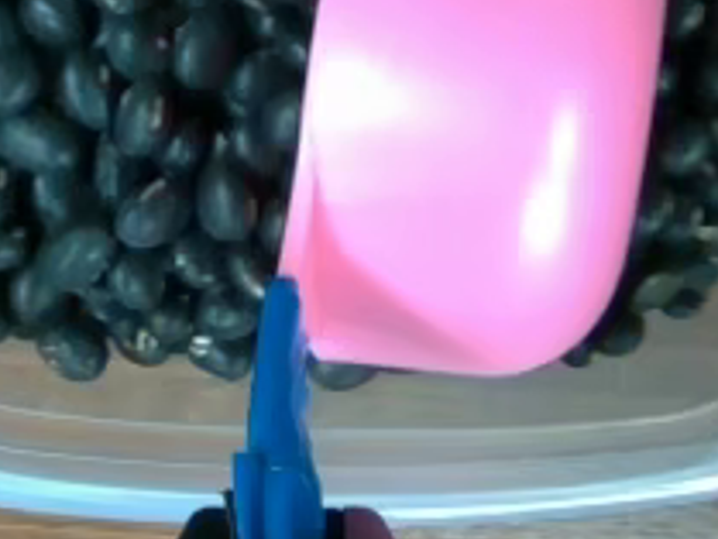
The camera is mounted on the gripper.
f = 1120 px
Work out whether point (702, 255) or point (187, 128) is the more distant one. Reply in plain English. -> point (702, 255)
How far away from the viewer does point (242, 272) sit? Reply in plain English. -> It's 15.0 cm away.
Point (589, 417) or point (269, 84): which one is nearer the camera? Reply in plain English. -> Point (269, 84) is closer.
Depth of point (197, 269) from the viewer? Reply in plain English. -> Roughly 15.0 cm.
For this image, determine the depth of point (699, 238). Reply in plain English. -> Depth: 17.7 cm.
